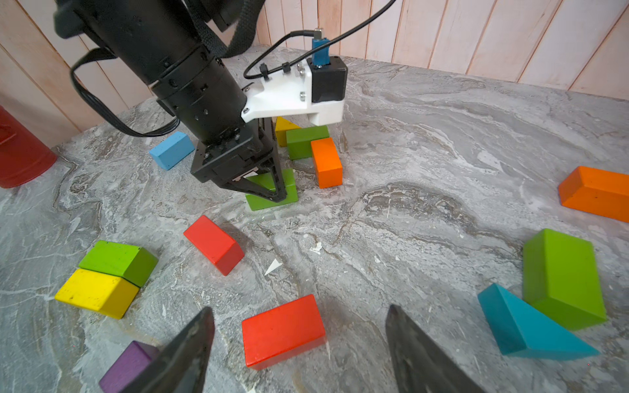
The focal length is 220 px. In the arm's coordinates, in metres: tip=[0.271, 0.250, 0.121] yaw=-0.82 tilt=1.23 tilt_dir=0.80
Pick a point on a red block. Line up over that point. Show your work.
Red block: at (285, 332)
Going straight down, the gripper lands at: (321, 364)
Gap right in the image ≈ -0.024 m
Gap up in the image ≈ 0.014 m
Image right, in the arm's axes = (cos(yaw), sin(yaw)) = (cos(-0.82), sin(-0.82)) = (0.682, -0.731)
Image up, in the arm's axes = (-sin(yaw), cos(yaw)) = (0.731, 0.682)
Move = gap right × image right + gap up × image up = -0.024 × (0.682, -0.731) + 0.014 × (0.731, 0.682) = (-0.006, 0.027) m
Goal = tip + move = (0.271, 0.250) + (-0.006, 0.027) = (0.265, 0.277) m
Length of the move = √((-0.006)² + 0.027²) = 0.028 m
Already lined up (within 0.02 m)? 0.028 ≥ 0.02, so no
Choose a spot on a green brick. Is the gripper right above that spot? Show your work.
Green brick: at (125, 261)
Going straight down, the gripper lands at: (321, 364)
Gap right in the image ≈ -0.189 m
Gap up in the image ≈ 0.077 m
Image right, in the arm's axes = (cos(yaw), sin(yaw)) = (cos(-0.82), sin(-0.82)) = (0.682, -0.731)
Image up, in the arm's axes = (-sin(yaw), cos(yaw)) = (0.731, 0.682)
Move = gap right × image right + gap up × image up = -0.189 × (0.682, -0.731) + 0.077 × (0.731, 0.682) = (-0.073, 0.191) m
Goal = tip + move = (0.271, 0.250) + (-0.073, 0.191) = (0.198, 0.441) m
Length of the move = √((-0.073)² + 0.191²) = 0.204 m
Lined up (within 0.02 m)? 0.204 ≥ 0.02, so no
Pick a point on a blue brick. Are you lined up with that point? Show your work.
Blue brick: at (175, 148)
Going straight down, the gripper lands at: (321, 364)
Gap right in the image ≈ -0.215 m
Gap up in the image ≈ 0.261 m
Image right, in the arm's axes = (cos(yaw), sin(yaw)) = (cos(-0.82), sin(-0.82)) = (0.682, -0.731)
Image up, in the arm's axes = (-sin(yaw), cos(yaw)) = (0.731, 0.682)
Move = gap right × image right + gap up × image up = -0.215 × (0.682, -0.731) + 0.261 × (0.731, 0.682) = (0.044, 0.335) m
Goal = tip + move = (0.271, 0.250) + (0.044, 0.335) = (0.315, 0.585) m
Length of the move = √(0.044² + 0.335²) = 0.338 m
Lined up (within 0.02 m)? 0.338 ≥ 0.02, so no
